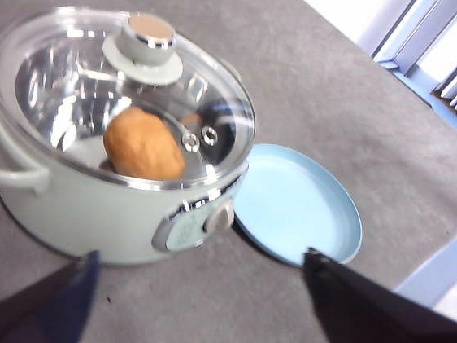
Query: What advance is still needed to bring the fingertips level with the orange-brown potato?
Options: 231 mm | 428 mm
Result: 231 mm
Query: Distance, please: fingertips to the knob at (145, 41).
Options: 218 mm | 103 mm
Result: 218 mm
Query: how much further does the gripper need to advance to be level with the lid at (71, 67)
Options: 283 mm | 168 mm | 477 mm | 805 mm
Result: 283 mm
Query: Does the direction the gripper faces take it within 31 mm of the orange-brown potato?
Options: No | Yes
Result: No
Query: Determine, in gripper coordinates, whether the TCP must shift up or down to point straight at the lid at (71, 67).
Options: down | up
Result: up
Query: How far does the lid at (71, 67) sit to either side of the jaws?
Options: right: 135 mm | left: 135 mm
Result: left: 135 mm
